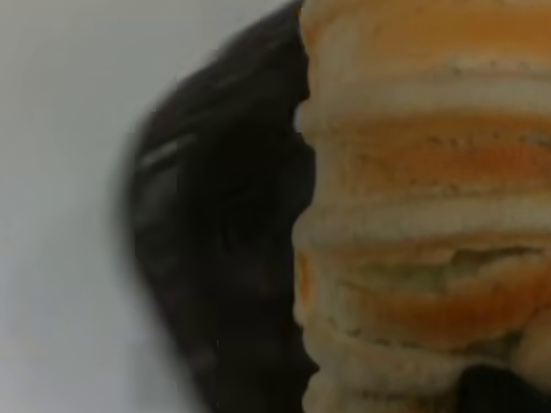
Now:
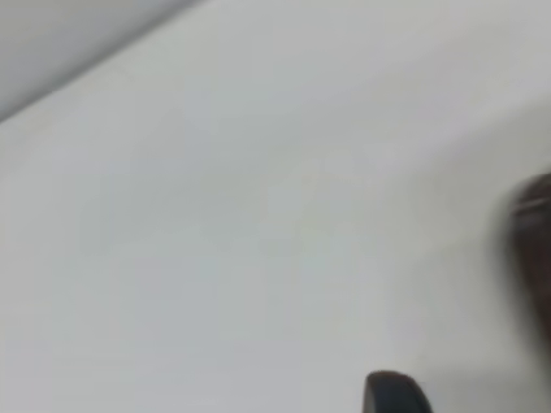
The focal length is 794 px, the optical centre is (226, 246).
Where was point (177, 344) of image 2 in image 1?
out of view
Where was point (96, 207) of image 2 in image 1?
out of view
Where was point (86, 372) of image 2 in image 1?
out of view
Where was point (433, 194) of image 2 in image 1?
[32, 101]
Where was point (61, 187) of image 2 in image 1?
out of view
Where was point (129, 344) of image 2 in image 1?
out of view
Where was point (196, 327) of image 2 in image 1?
out of view
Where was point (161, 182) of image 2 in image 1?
out of view
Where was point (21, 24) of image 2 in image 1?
out of view
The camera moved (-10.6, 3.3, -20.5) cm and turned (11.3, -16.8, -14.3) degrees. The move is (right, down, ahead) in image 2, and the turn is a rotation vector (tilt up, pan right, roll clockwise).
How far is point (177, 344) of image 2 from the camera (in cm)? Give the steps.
Match in image 1: out of view, so can't triangulate
Depth by eye ≈ 53.9 cm
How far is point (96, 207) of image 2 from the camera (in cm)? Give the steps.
Match in image 1: out of view, so can't triangulate
Depth by eye ≈ 58.0 cm
